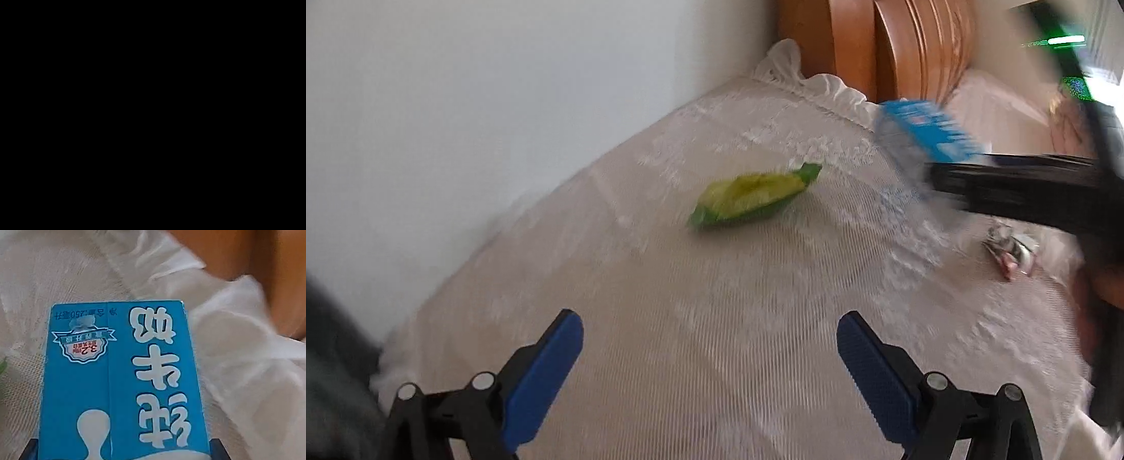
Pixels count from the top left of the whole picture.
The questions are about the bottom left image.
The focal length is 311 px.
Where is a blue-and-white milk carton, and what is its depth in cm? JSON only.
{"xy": [119, 418], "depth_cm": 10.0}
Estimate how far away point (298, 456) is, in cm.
16.1
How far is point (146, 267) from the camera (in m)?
0.26
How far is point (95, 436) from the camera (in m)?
0.10
